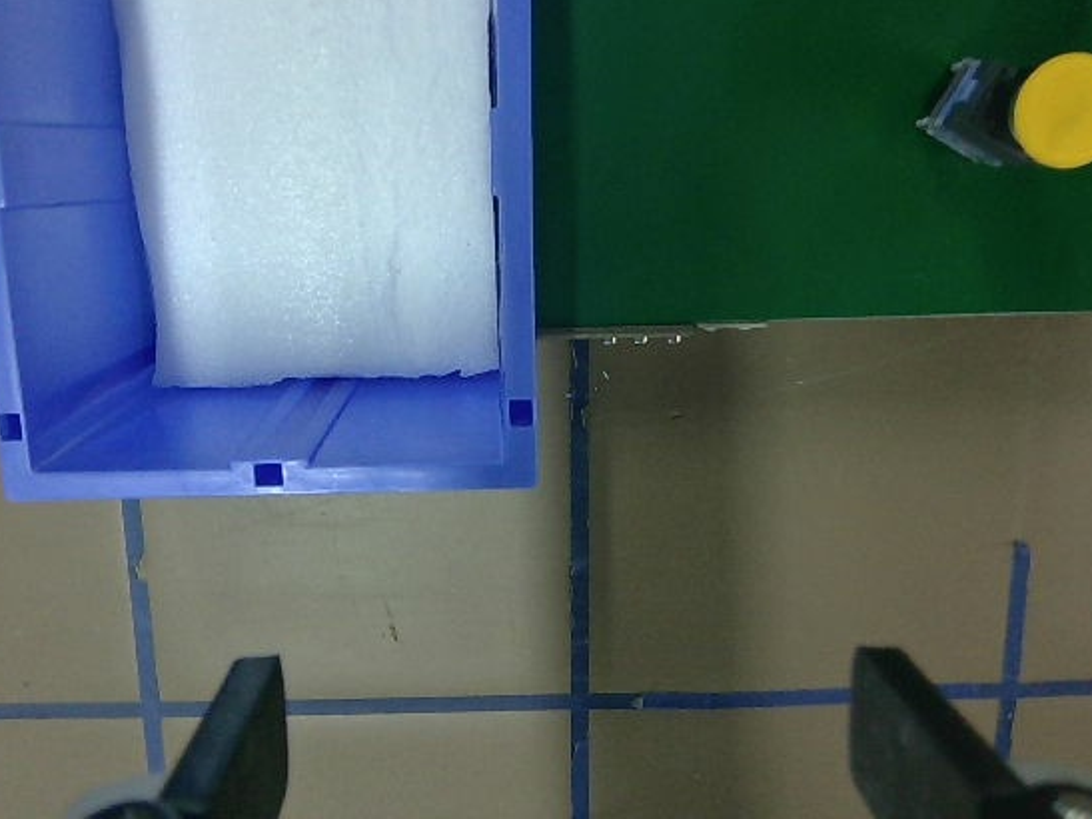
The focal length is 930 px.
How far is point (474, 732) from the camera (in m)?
0.52
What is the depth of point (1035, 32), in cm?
38.1
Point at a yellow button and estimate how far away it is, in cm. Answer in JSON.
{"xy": [1067, 118], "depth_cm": 32.0}
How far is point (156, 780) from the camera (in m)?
0.53
